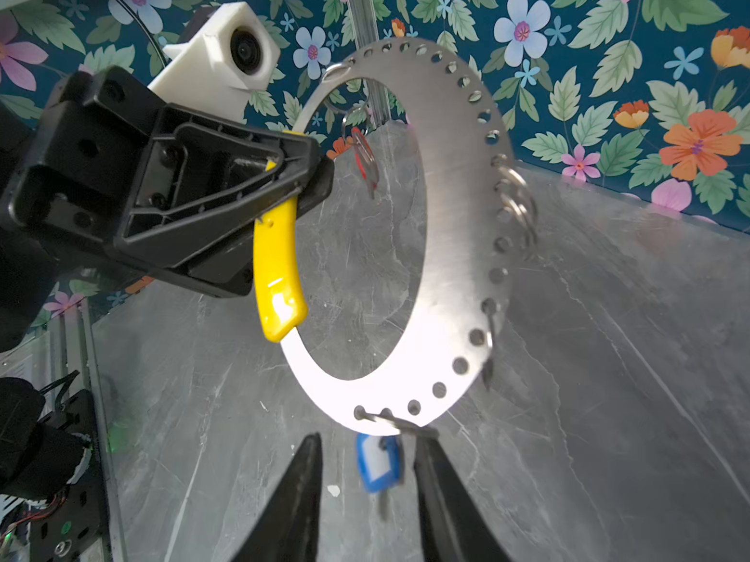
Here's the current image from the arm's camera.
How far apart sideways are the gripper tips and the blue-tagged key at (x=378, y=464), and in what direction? right by 0.4 cm
